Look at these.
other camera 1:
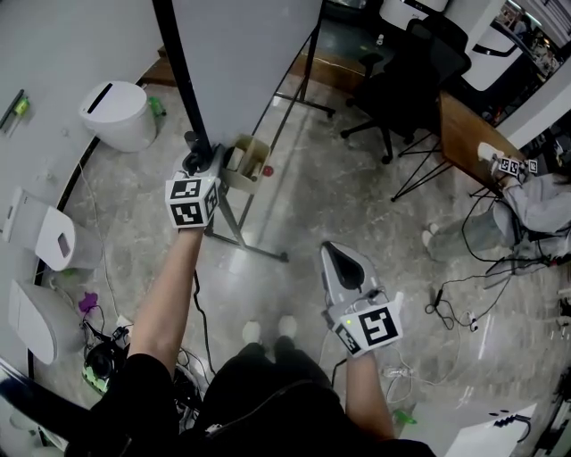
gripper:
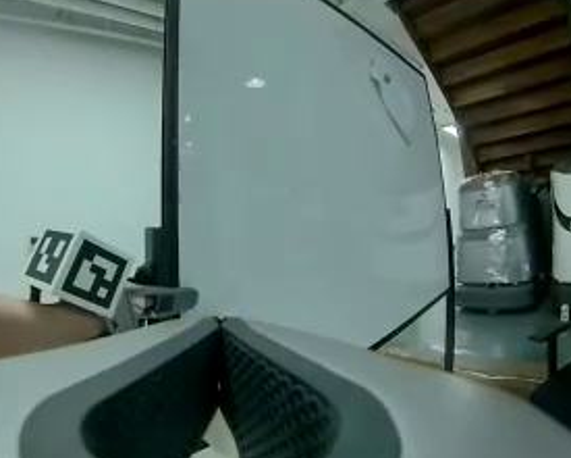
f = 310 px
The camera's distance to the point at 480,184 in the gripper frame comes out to 2.25 m.
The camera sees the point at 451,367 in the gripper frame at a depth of 1.30 m.
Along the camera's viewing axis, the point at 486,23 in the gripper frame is 1.94 m out.
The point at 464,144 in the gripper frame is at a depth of 2.85 m.
